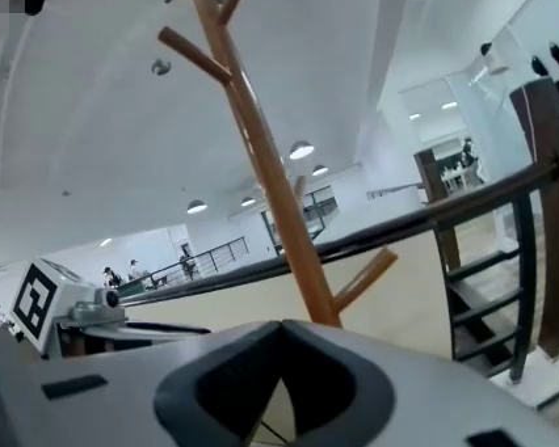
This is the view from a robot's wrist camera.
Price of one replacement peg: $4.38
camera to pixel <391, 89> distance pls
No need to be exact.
Roughly 2.4 metres.
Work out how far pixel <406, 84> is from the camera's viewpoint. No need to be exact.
2.3 metres.
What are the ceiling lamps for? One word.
Lighting
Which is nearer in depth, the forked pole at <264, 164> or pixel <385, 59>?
I'd say the forked pole at <264, 164>.
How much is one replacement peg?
One replacement peg costs $4.38.
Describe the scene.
A brown wooden pole with short pegs leans across the view, in front of a dark curved railing. Behind it is a bright white indoor space with ceiling lights and a few people in the distance. A white cube with a black-and-white square marker sits at the left, and dark gripper parts fill the bottom.
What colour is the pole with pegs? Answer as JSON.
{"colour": "brown"}
